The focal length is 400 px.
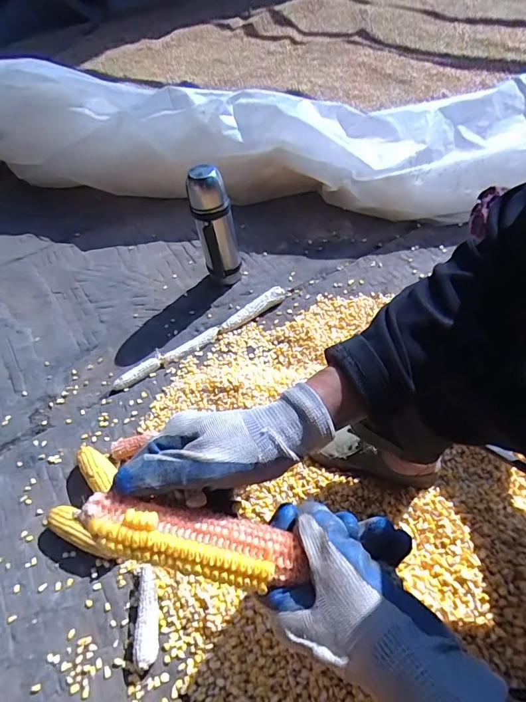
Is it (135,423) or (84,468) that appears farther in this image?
(135,423)

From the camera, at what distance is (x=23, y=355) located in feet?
3.407

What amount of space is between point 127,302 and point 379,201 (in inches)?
31.21

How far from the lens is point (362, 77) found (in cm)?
209.3

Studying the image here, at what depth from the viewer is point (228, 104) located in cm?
126.6

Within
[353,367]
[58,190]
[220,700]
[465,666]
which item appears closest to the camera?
[465,666]

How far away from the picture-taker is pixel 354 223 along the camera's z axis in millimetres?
1265

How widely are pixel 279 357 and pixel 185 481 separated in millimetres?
709

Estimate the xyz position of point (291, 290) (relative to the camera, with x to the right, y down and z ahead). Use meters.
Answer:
(0.077, -0.165, 1.096)

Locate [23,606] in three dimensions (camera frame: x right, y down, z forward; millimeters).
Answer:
(-403, 429, 680)

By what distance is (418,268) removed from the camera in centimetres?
111.1

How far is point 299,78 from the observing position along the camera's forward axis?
2094 millimetres

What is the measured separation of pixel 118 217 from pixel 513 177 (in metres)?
1.254

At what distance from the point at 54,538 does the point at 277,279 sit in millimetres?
793

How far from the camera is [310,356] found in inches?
36.28

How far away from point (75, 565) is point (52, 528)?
0.077 m

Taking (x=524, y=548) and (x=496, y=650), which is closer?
(x=496, y=650)

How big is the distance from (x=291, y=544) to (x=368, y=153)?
119.2 centimetres

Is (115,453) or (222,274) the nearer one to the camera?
(115,453)

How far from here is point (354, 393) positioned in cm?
28.7

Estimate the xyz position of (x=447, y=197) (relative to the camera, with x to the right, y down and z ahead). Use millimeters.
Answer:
(543, -451, 1190)

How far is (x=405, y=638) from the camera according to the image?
190 mm

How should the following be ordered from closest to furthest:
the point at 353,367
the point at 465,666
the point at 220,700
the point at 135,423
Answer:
1. the point at 465,666
2. the point at 353,367
3. the point at 220,700
4. the point at 135,423
